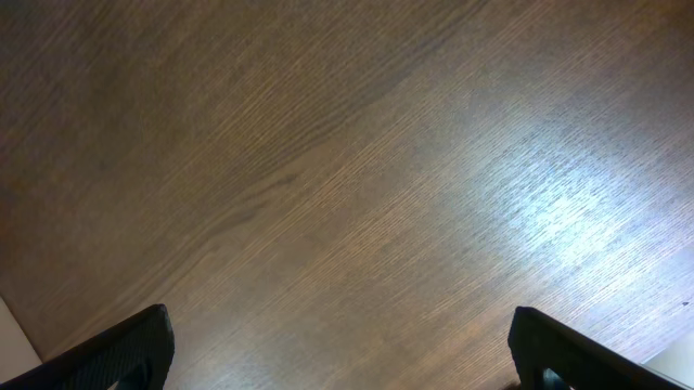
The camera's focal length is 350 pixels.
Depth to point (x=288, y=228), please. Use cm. Around 30.8 cm.
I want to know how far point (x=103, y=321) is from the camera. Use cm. Around 33.3 cm.
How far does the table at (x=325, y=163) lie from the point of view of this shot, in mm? Around 292 mm.
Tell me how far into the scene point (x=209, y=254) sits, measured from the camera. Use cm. Around 31.4 cm.
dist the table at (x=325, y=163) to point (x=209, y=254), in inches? Around 5.3 in.
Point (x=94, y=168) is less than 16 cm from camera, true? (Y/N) N.
